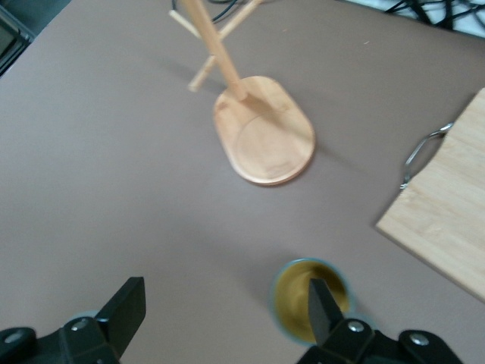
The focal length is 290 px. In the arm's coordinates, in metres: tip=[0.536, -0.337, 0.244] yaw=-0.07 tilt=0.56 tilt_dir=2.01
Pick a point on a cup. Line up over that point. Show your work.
Cup: pixel (289, 292)
Going straight down, the gripper lands at: (283, 301)
Offset right in the image ≈ 0.006 m
Offset up in the image ≈ 0.009 m
Image right, in the arm's axes = (cos(yaw), sin(yaw)) = (cos(-0.07), sin(-0.07)) = (0.998, -0.070)
Image up, in the arm's axes = (-sin(yaw), cos(yaw)) = (0.070, 0.998)
Move = offset right × image right + offset up × image up = 0.006 × (0.998, -0.070) + 0.009 × (0.070, 0.998) = (0.007, 0.009) m
New position = tip + move = (0.536, -0.337) + (0.007, 0.009) = (0.543, -0.328) m
Length of the move = √(0.007² + 0.009²) = 0.011 m
Already lined up (within 0.02 m)? 0.011 < 0.02, so yes
